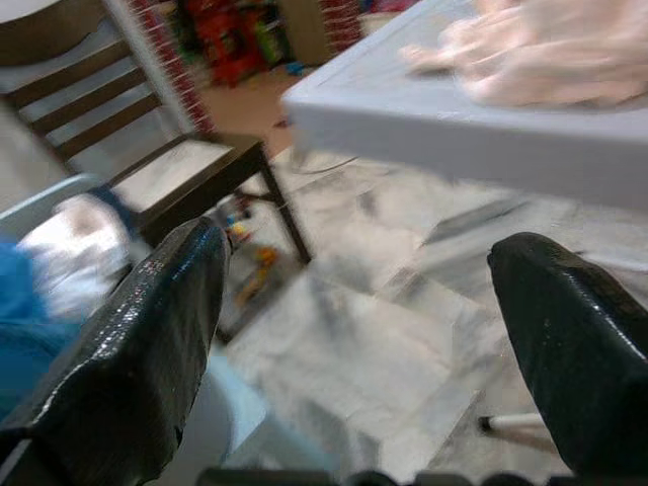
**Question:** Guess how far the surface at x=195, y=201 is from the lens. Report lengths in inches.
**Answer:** 35.0in

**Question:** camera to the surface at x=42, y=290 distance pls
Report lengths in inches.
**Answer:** 17.3in

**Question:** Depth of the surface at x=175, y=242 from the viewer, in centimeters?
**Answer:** 8.0cm

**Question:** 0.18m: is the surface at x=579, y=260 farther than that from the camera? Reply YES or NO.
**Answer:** NO

